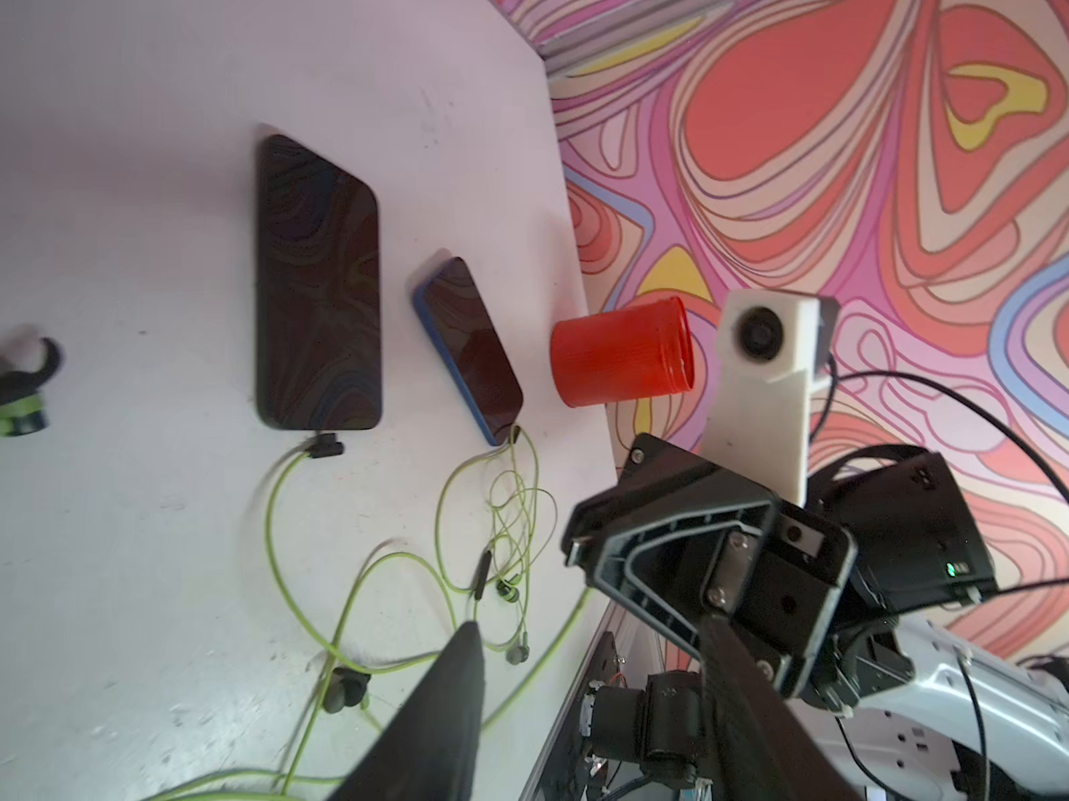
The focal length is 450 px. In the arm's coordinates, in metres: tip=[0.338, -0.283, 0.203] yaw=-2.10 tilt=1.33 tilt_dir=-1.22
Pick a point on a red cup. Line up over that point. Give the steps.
Red cup: pixel (618, 357)
Going straight down, the gripper lands at: (96, 623)
Offset right in the image ≈ 0.334 m
Offset up in the image ≈ 0.230 m
Image right, in the arm's axes = (cos(yaw), sin(yaw)) = (cos(-2.10), sin(-2.10)) = (-0.505, -0.863)
Image up, in the arm's axes = (-sin(yaw), cos(yaw)) = (0.863, -0.505)
Move = offset right × image right + offset up × image up = 0.334 × (-0.505, -0.863) + 0.230 × (0.863, -0.505) = (0.030, -0.404) m
New position = tip + move = (0.338, -0.283) + (0.030, -0.404) = (0.368, -0.687) m
Distance to move = √(0.030² + (-0.404)²) = 0.405 m
Lined up already (within 0.02 m)? 0.405 ≥ 0.02, so no
